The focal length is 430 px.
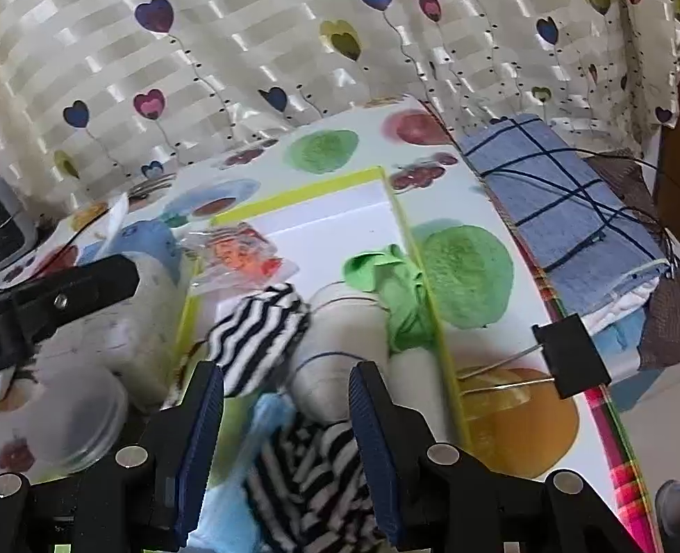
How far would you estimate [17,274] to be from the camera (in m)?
0.481

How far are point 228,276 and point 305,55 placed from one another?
0.438 metres

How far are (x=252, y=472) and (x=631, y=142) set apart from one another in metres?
0.899

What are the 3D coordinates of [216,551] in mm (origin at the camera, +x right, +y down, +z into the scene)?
(-53, 129, 162)

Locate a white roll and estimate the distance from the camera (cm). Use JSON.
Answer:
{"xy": [333, 349], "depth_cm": 18.0}

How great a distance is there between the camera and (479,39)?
1.941 feet

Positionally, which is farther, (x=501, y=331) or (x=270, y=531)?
(x=501, y=331)

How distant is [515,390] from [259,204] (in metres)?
0.243

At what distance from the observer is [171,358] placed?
0.830 feet

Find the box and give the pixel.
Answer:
(431, 287)

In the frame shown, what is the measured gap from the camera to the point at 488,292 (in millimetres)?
257

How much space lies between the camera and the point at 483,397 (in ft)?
0.686

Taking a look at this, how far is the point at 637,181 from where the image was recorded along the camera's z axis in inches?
22.16

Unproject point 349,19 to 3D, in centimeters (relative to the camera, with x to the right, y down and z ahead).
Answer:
(2.4, -37.0, 54.1)

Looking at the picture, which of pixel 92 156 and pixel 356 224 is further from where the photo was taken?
pixel 92 156

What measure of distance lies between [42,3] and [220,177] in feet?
1.369

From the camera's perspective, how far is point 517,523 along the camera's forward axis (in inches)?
2.73

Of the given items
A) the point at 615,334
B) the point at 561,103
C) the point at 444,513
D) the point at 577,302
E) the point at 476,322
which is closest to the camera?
the point at 444,513

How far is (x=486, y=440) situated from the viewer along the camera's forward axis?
0.192m
